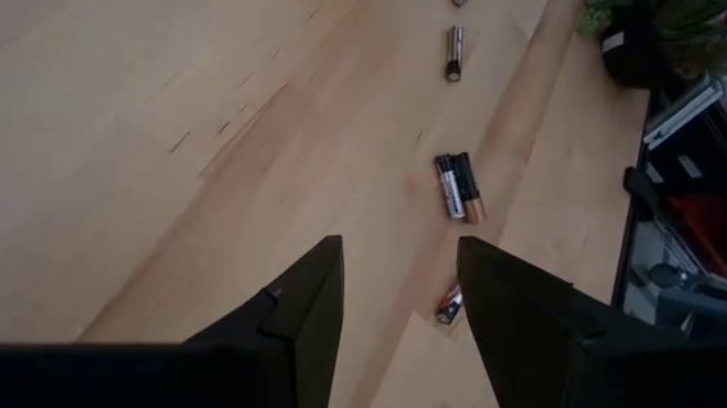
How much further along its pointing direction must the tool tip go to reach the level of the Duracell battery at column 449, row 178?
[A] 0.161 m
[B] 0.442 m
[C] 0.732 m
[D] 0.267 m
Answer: [A]
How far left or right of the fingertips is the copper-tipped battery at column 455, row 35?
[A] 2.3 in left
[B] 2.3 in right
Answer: [B]
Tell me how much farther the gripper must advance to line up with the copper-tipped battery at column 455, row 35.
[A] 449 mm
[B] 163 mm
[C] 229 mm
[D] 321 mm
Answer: [C]
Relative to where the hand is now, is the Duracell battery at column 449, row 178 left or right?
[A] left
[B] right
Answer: [B]
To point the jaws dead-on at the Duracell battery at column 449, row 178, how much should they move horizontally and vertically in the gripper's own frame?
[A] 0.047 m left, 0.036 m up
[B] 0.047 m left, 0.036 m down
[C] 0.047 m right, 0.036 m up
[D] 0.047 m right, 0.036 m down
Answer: [D]
